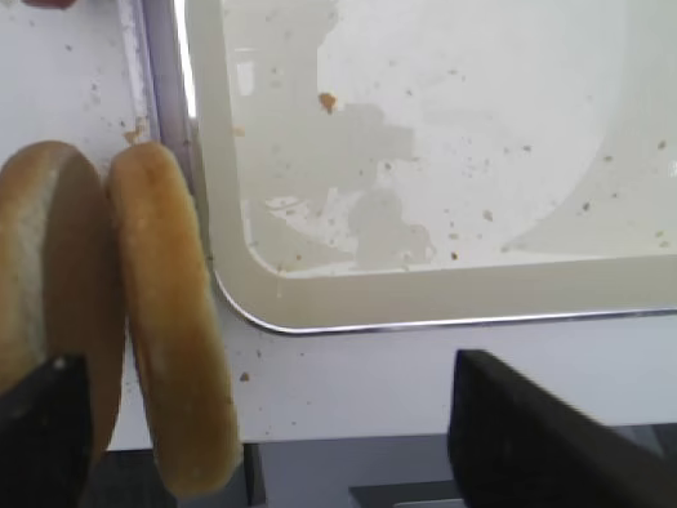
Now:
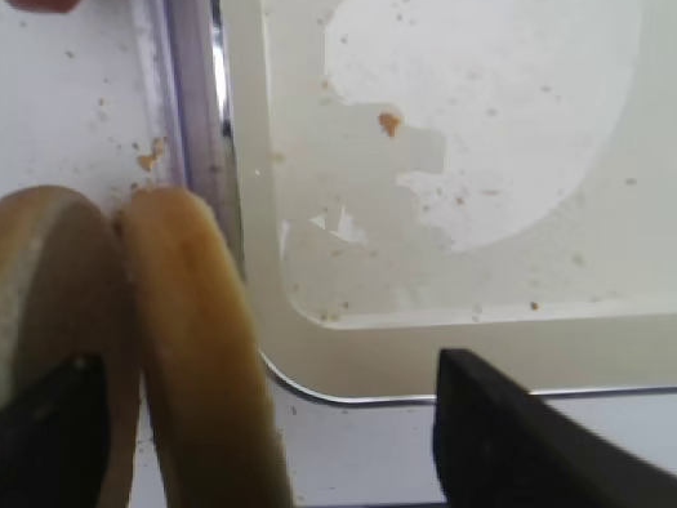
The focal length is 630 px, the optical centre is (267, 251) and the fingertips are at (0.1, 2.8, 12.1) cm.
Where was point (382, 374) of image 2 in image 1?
[328, 310]
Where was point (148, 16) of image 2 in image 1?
[132, 15]
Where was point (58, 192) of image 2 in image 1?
[65, 145]
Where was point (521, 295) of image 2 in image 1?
[444, 248]
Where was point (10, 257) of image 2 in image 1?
[36, 179]
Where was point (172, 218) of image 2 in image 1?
[142, 155]
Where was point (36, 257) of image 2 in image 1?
[54, 183]
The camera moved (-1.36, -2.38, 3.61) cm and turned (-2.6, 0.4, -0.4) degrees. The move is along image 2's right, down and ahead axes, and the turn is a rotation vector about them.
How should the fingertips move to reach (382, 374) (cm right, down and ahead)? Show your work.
In image 1: (328, 310)
Lens distortion: small
Without the rotation = (328, 310) rotated by (2.6, -0.4, 0.4) degrees = (323, 282)
Disparity in y = 282 − 374 = -92 px
Pixels from centre = 282 − 251 = 31 px
Depth = (focal length × move down − pixels from centre × move ahead) / disparity = (630 × (-2.38) − 31 × 3.61) / (-92) = (-1499.4 − 111.91) / (-92) = -1611.31 / (-92) = 17.5 cm
Right of the camera = (x − centre x) × depth / focal length = (382 − 267) × 17.5 / 630 = 3.2 cm
Down from the camera = (y − centre y) × depth / focal length = (374 − 251) × 17.5 / 630 = 3.4 cm
Offset = (right, down, depth) − fingertips = (3.2, 3.4, 17.5) − (0.1, 2.8, 12.1) = (3.1, 0.6, 5.4) cm
Between the fingers? no
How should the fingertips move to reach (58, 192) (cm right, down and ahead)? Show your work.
In image 1: (65, 145)
Lens distortion: small
Without the rotation = (65, 145) rotated by (2.6, -0.4, 0.4) degrees = (59, 114)
Disparity in y = 114 − 192 = -78 px
Pixels from centre = 114 − 251 = -137 px
Depth = (focal length × move down − pixels from centre × move ahead) / disparity = (630 × (-2.38) − (-137) × 3.61) / (-78) = (-1499.4 − (-494.57)) / (-78) = -1004.83 / (-78) = 12.9 cm
Right of the camera = (x − centre x) × depth / focal length = (58 − 267) × 12.9 / 630 = -4.3 cm
Down from the camera = (y − centre y) × depth / focal length = (192 − 251) × 12.9 / 630 = -1.2 cm
Offset = (right, down, depth) − fingertips = (-4.3, -1.2, 12.9) − (0.1, 2.8, 12.1) = (-4.4, -4.0, 0.8) cm
Between the fingers? no
